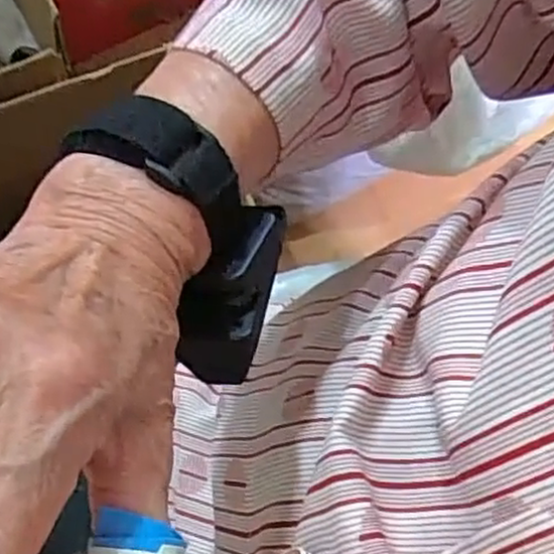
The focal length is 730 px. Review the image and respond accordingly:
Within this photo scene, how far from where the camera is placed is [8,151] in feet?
2.622

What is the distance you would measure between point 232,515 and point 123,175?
16.0cm

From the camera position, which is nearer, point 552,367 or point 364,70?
point 552,367

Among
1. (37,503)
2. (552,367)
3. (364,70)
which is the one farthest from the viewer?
(364,70)

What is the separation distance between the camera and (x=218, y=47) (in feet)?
0.864

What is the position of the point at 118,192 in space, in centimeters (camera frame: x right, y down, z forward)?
(-4.8, -2.4, 22.5)

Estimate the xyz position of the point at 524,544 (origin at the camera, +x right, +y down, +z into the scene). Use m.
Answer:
(0.069, 0.075, 0.196)

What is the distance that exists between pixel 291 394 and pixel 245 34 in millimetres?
136

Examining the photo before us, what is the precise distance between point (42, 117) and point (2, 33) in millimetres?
205

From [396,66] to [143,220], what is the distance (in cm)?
13.2

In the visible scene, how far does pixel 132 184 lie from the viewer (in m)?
0.227

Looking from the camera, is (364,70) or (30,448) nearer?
(30,448)

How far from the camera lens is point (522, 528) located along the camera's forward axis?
0.197 meters

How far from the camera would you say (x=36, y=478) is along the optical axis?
150mm

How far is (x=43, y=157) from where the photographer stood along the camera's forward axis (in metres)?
0.821

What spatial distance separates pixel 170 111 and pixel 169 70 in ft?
0.107

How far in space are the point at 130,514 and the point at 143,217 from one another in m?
0.089

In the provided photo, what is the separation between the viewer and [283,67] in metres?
0.267

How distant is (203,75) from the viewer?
0.848 feet

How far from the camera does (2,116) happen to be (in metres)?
0.762

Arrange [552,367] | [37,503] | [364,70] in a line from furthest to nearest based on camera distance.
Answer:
[364,70]
[552,367]
[37,503]

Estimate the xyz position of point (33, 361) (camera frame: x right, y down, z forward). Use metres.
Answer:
(-0.052, 0.018, 0.154)
